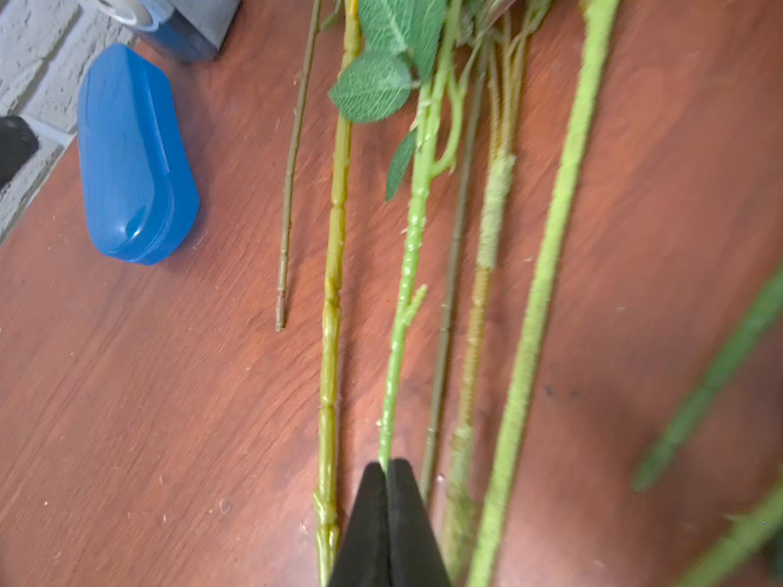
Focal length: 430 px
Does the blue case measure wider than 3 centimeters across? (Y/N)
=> Y
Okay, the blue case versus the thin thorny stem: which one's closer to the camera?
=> the thin thorny stem
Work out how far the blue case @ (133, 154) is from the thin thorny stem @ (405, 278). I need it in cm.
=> 18.3 centimeters
